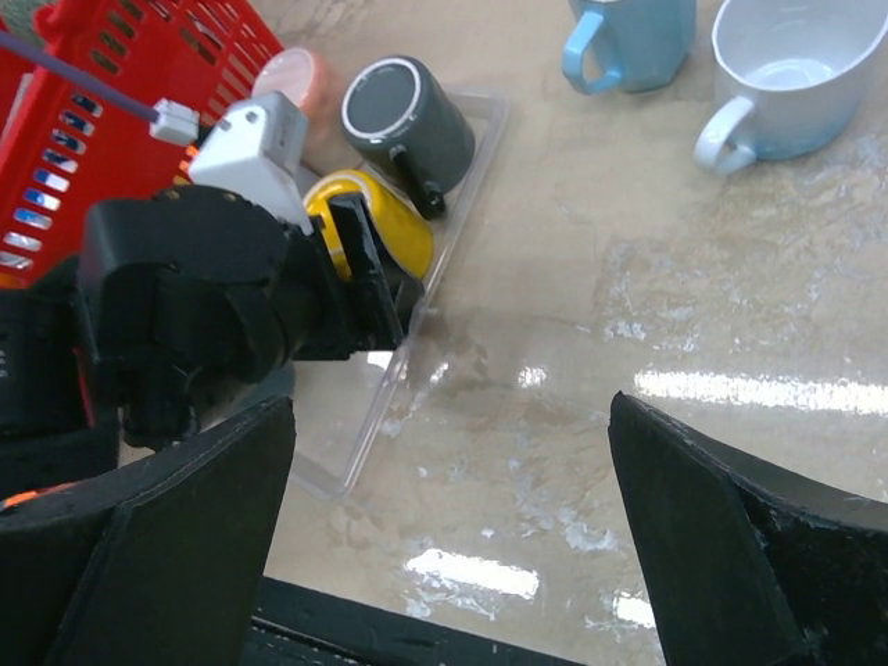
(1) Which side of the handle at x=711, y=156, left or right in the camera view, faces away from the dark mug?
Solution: right
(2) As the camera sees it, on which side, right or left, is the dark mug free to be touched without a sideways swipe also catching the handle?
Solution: left
